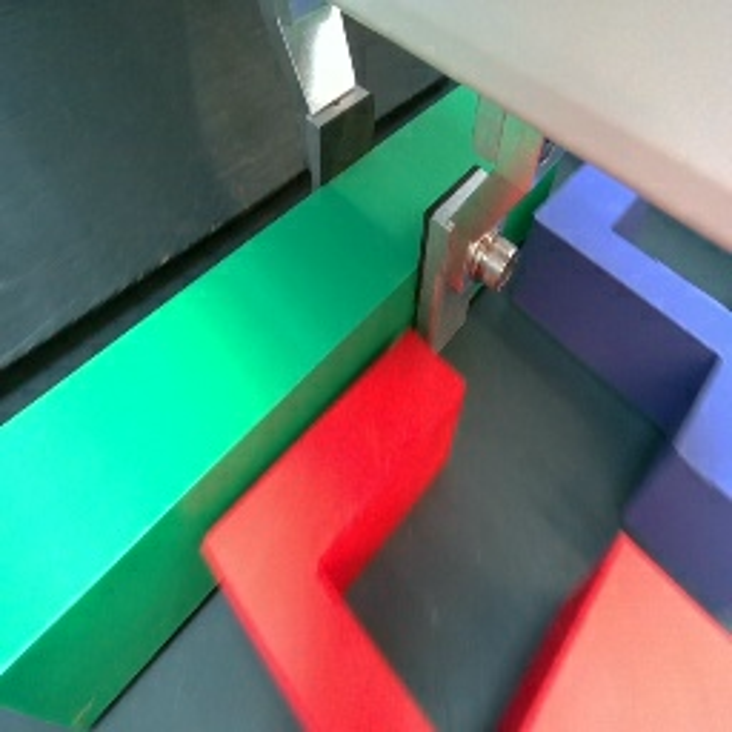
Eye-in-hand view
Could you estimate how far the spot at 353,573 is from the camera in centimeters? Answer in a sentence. From the viewpoint of this photo, the spot at 353,573 is 11.6 centimeters away.
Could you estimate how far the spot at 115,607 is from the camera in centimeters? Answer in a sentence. From the viewpoint of this photo, the spot at 115,607 is 10.0 centimeters away.
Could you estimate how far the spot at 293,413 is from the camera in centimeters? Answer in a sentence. From the viewpoint of this photo, the spot at 293,413 is 11.9 centimeters away.
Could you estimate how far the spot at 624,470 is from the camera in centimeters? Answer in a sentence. From the viewpoint of this photo, the spot at 624,470 is 13.9 centimeters away.
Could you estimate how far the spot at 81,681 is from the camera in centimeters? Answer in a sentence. From the viewpoint of this photo, the spot at 81,681 is 10.3 centimeters away.
